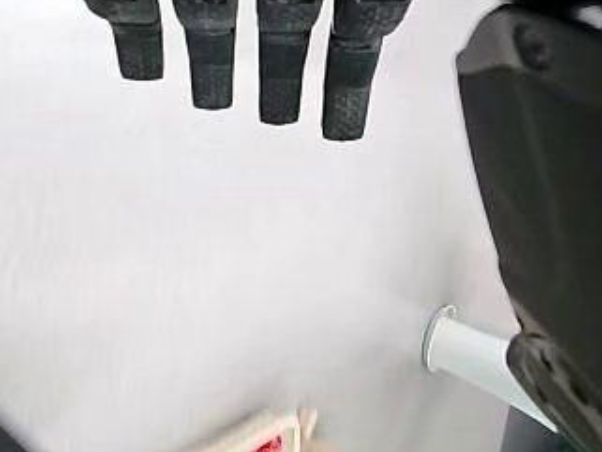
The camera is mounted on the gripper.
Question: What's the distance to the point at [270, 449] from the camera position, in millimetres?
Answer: Approximately 1215 mm.

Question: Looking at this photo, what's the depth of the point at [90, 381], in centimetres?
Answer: 88.6 cm, roughly.

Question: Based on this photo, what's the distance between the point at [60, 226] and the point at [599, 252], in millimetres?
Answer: They're about 777 mm apart.

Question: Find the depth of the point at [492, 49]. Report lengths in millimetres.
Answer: About 77 mm from the camera.

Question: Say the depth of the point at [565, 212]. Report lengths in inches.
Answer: It's roughly 3.3 in from the lens.

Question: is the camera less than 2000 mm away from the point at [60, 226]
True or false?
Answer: true

